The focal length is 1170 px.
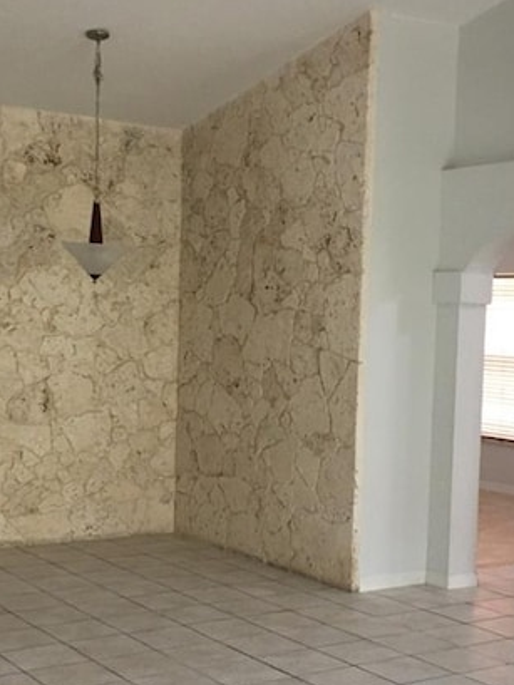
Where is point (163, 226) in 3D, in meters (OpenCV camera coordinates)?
(-0.66, -0.81, 8.33)

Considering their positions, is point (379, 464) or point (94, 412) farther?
point (94, 412)

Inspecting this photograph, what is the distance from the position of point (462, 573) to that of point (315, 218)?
7.50 feet

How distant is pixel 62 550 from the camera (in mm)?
7808

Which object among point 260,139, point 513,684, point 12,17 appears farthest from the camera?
point 260,139

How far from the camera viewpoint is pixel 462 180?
6.73 m

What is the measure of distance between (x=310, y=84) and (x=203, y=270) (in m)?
1.66

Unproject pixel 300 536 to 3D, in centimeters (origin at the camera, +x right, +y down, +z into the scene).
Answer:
(27, 118, 707)

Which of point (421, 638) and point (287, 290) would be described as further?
point (287, 290)

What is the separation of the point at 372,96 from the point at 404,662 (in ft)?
10.1

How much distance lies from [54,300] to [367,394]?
7.90ft

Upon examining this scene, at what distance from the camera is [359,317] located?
260 inches

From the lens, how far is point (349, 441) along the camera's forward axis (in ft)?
21.8

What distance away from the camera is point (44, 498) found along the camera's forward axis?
26.1ft

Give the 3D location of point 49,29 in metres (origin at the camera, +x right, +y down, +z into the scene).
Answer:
(-1.12, -1.69, 6.47)

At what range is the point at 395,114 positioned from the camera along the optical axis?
667 cm

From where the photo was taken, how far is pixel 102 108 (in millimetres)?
7803

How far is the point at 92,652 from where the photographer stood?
18.0 ft

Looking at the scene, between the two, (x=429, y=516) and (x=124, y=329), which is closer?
(x=429, y=516)

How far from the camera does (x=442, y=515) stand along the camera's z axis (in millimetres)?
6876

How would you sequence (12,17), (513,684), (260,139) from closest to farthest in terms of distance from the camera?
(513,684) → (12,17) → (260,139)

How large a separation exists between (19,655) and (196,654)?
0.83m

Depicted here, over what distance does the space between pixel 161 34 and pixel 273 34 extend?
636mm
